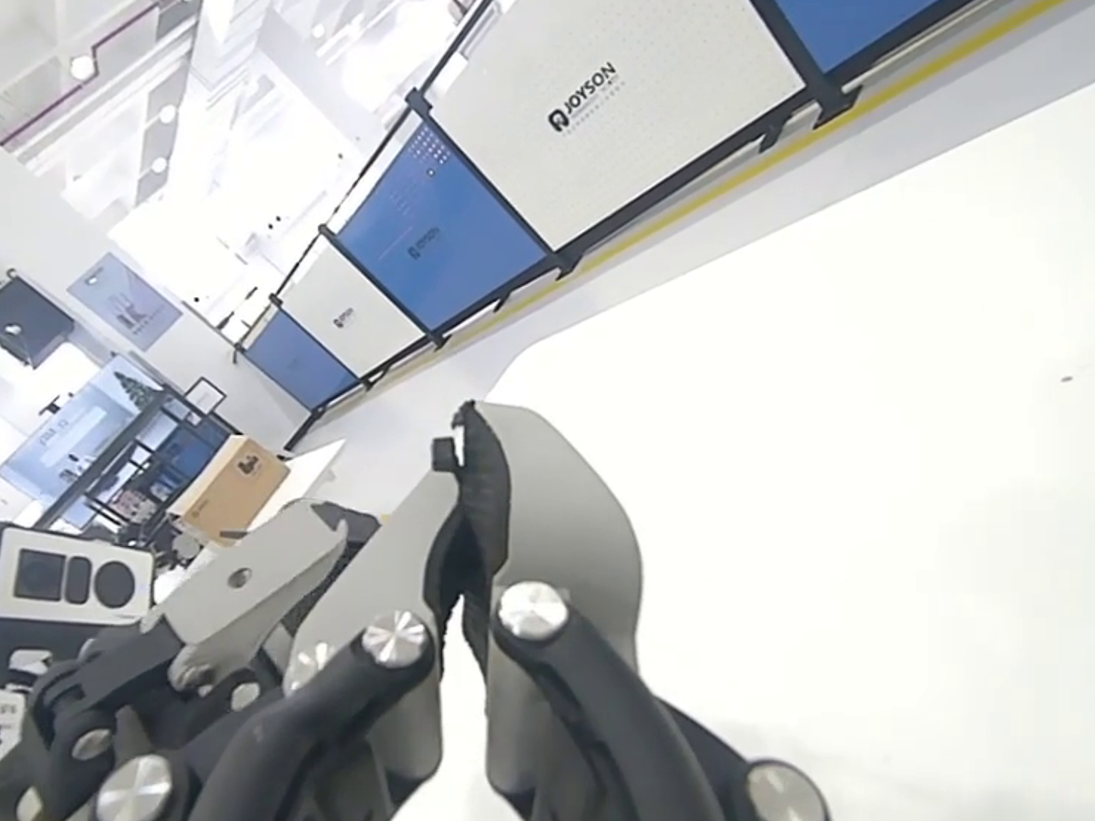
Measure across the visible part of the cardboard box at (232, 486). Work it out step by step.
True size: about 25.3 cm
Endpoints: (199, 531), (262, 447)
Size in pixels = sqrt((262 - 199)^2 + (531 - 447)^2) = 105 px
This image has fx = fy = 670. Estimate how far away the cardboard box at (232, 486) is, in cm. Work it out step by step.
Depth = focal length * true size / size in pixels = 670 * 25.3 / 105 = 161.4 cm
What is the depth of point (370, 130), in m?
5.478
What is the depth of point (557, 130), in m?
2.439
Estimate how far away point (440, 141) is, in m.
2.716
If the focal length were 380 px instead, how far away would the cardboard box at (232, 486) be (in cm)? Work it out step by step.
Depth = focal length * true size / size in pixels = 380 * 25.3 / 105 = 91.6 cm
